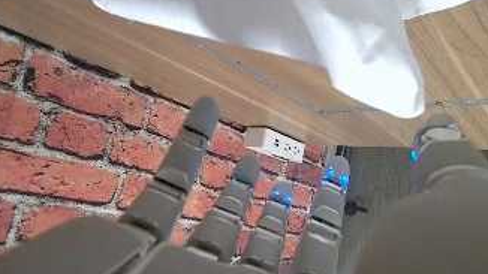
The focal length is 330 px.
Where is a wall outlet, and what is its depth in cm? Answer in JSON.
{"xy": [267, 139], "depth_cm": 74.4}
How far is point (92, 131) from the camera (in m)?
0.562
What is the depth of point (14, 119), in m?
0.486
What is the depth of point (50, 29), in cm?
44.2
